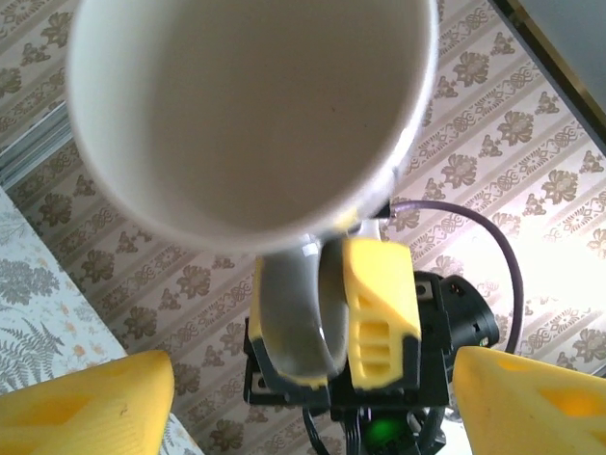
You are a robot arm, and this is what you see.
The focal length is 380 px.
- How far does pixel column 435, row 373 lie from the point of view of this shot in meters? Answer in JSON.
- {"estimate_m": 0.168}
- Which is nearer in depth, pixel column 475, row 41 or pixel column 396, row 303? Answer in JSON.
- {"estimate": "pixel column 396, row 303"}
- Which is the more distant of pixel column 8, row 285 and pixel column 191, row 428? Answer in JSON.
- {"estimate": "pixel column 191, row 428"}
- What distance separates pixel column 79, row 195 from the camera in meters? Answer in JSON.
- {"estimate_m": 0.742}
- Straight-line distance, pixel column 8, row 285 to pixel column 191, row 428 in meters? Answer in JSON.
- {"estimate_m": 0.425}
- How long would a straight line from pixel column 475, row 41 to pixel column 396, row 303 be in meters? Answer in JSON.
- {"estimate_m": 0.752}
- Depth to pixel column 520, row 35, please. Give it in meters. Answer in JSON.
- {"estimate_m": 0.705}
